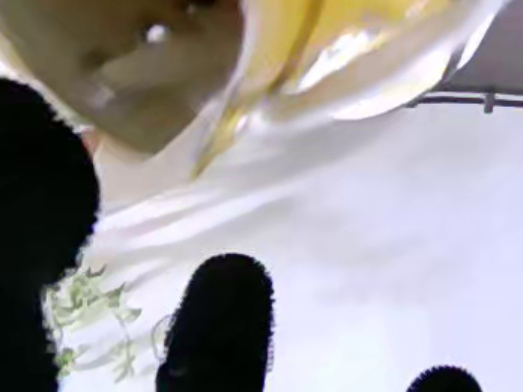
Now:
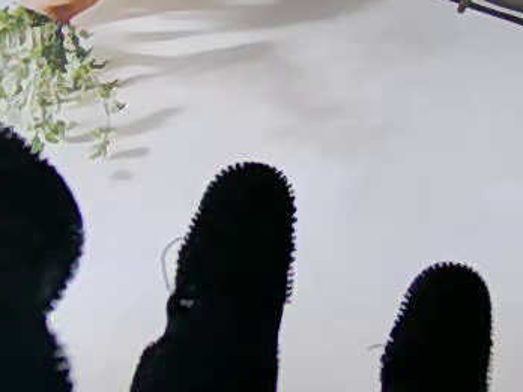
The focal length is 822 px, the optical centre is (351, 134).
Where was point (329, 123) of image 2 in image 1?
[384, 268]
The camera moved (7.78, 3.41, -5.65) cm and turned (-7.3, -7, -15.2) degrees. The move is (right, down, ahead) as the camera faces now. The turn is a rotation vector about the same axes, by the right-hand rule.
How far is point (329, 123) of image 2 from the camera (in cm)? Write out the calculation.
Match in image 1: (384, 268)
Lens distortion: small
Without the rotation = (384, 268) rotated by (7.3, 7, 15.2) degrees = (461, 181)
Disparity in x = 461 - 329 = 132 px
Pixels from centre = 461 - 351 = 110 px
Depth = (focal length * move right - pixels from centre * move ahead) / disparity = (822 * 7.78 - 110 * (-5.65)) / 132 = (6395.16 - (-621.5)) / 132 = 7016.66 / 132 = 53.2 cm
